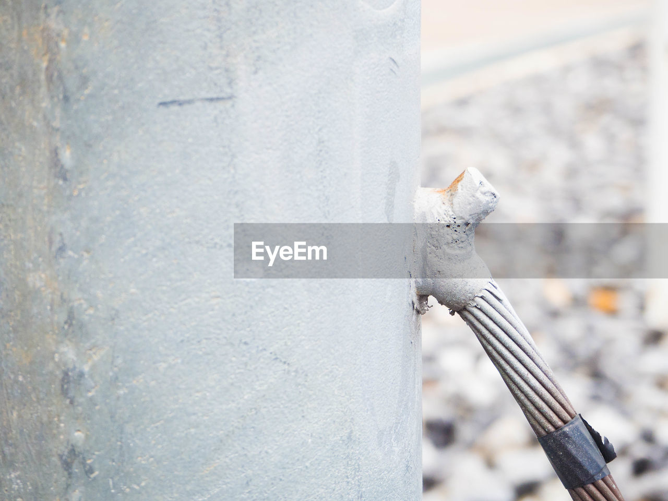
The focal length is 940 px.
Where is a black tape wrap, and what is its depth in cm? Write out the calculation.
Pixel: (577, 453)
Endpoints: (551, 432), (606, 476)
Size in pixels = sqrt((606 - 551)^2 + (476 - 432)^2) = 70 px
True size: about 2.1 cm
Depth = focal length * true size / size in pixels = 940 * 2.1 / 70 = 28.2 cm
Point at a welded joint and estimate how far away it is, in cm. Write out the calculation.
Pixel: (451, 240)
Endpoints: (441, 303), (467, 168)
Size in pixels = sqrt((467 - 441)^2 + (303 - 168)^2) = 137 px
True size: about 4.1 cm
Depth = focal length * true size / size in pixels = 940 * 4.1 / 137 = 28.1 cm
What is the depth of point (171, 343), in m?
0.236
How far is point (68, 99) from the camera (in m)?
0.234
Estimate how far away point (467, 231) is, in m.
0.281
